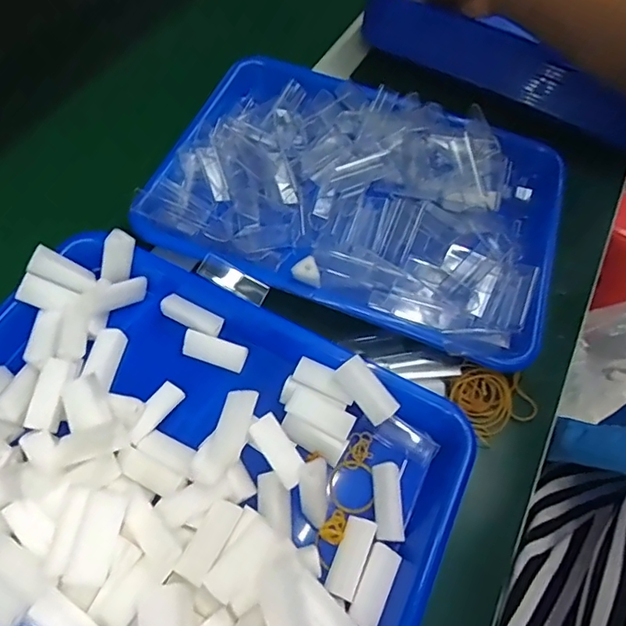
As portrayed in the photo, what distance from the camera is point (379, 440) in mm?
350

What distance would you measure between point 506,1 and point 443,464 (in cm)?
38.4

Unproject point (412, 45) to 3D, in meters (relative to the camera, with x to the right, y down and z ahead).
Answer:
(0.101, -0.272, 0.523)

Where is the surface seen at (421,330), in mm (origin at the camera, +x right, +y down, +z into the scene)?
(78, 13, 375)

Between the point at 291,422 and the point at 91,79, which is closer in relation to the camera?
the point at 291,422

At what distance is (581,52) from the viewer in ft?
1.520

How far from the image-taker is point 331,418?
0.343 metres

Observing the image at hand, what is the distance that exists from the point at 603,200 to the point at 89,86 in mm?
1358

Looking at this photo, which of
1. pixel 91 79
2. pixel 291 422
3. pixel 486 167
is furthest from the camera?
pixel 91 79

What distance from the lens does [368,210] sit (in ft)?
1.473

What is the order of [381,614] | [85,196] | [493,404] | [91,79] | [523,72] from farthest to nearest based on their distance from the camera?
[85,196], [91,79], [523,72], [493,404], [381,614]

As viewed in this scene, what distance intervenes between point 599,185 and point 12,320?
0.539m

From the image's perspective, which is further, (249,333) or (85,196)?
(85,196)

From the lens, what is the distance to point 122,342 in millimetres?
362

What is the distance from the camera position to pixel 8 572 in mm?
266

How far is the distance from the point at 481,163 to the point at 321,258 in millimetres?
159

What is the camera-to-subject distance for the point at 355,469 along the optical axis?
34.6 centimetres

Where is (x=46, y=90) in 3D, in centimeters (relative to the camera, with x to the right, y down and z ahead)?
(-73.1, -60.8, 135.7)

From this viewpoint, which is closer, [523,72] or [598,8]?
[598,8]

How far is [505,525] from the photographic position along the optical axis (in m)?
0.427

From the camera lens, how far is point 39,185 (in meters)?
1.476

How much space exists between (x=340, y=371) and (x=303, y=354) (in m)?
0.034

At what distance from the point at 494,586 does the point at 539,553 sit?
10.2cm
